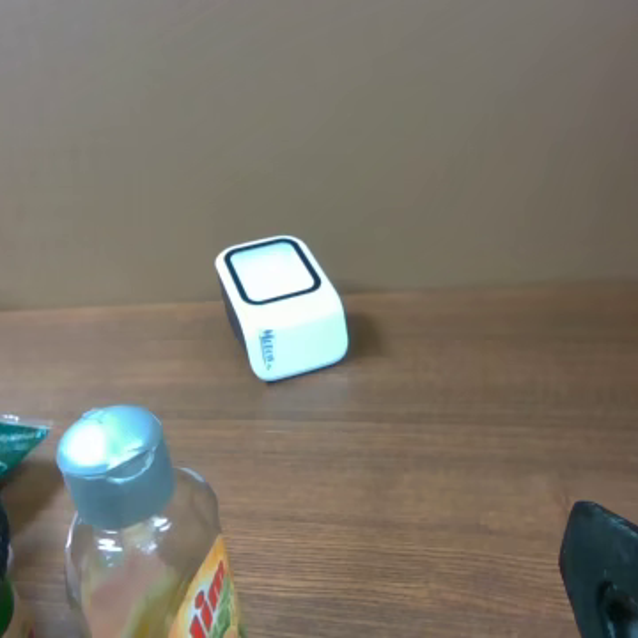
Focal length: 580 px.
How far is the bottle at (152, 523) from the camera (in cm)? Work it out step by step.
Physical size ≈ 4.8 cm
Endpoints: (69, 530), (216, 518)
Apparent size = sqrt((216 - 69)^2 + (530 - 518)^2) = 147 px
Distance = focal length * physical size / apparent size = 580 * 4.8 / 147 = 18.9 cm
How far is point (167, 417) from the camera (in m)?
0.47
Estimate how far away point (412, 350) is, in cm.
51.3
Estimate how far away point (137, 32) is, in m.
0.55
